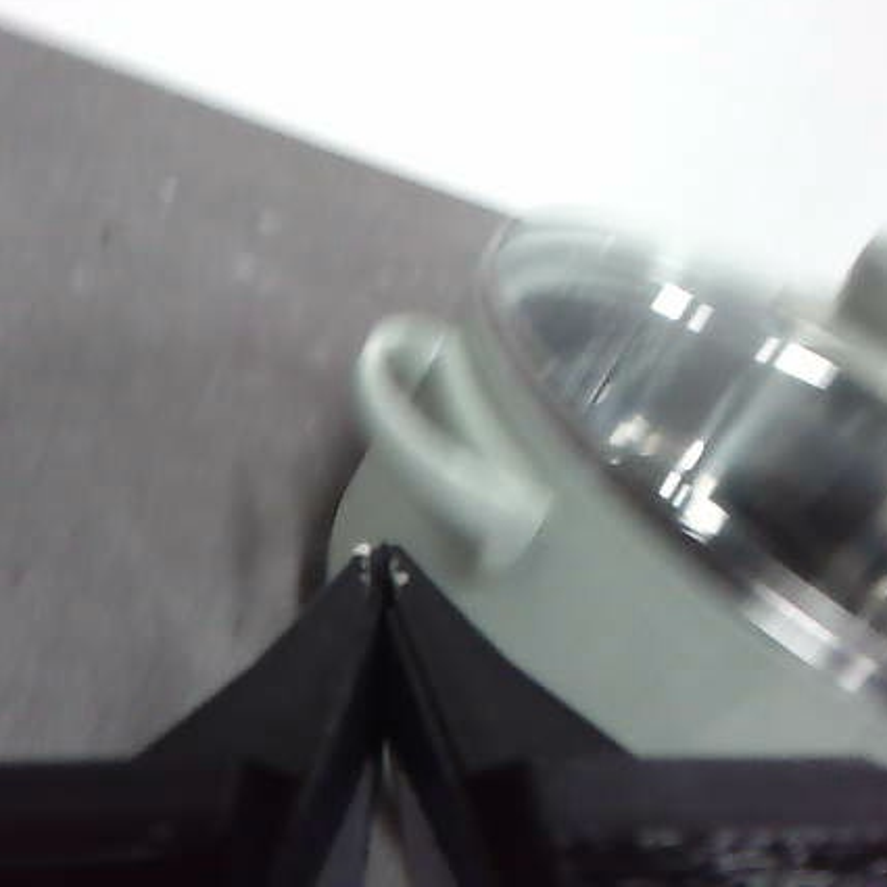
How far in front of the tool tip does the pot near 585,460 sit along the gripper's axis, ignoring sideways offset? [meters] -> 0.089 meters
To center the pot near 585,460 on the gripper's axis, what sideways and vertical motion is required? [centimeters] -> 4.8 centimeters to the right; 2.3 centimeters down
